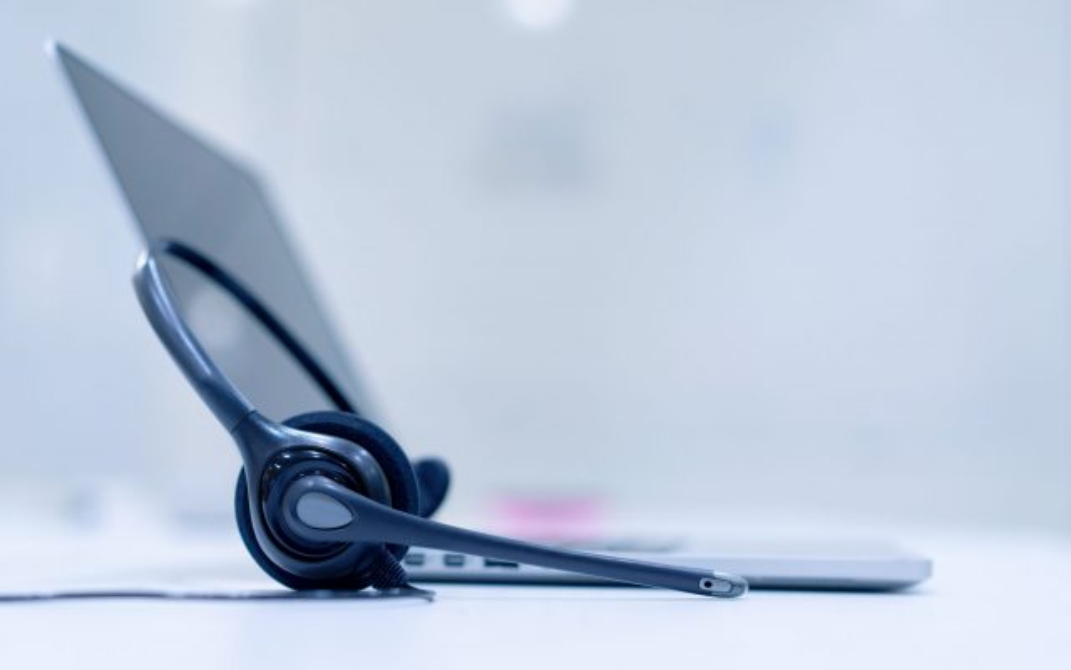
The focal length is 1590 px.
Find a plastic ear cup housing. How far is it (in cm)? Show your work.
Location: (303, 466)
Endpoints: (268, 573), (387, 434)
Apparent size = √((387 − 268)² + (573 − 434)²) = 183 px
True size ≈ 5.9 cm
Depth = focal length × true size ÷ apparent size = 1590 × 5.9 ÷ 183 = 51.3 cm
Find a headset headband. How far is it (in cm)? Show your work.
Location: (193, 347)
Endpoints: (138, 267), (355, 412)
Apparent size = √((355 − 138)² + (412 − 267)²) = 261 px
True size ≈ 8.4 cm
Depth = focal length × true size ÷ apparent size = 1590 × 8.4 ÷ 261 = 51.2 cm
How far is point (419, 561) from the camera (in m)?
0.571
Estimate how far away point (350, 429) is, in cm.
51.8
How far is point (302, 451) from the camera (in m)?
0.505
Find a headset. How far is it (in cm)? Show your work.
Location: (345, 473)
Endpoints: (134, 287), (742, 593)
Apparent size = √((742 − 134)² + (593 − 287)²) = 681 px
True size ≈ 21.7 cm
Depth = focal length × true size ÷ apparent size = 1590 × 21.7 ÷ 681 = 50.7 cm
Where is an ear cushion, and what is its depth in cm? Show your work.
Location: (390, 471)
Endpoints: (270, 575), (389, 436)
Apparent size = √((389 − 270)² + (575 − 436)²) = 183 px
True size ≈ 6.0 cm
Depth = focal length × true size ÷ apparent size = 1590 × 6.0 ÷ 183 = 52.1 cm
